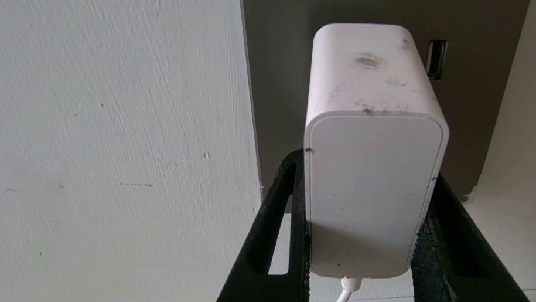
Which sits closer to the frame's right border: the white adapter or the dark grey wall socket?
the dark grey wall socket
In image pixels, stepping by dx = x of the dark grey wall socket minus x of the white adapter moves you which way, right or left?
right
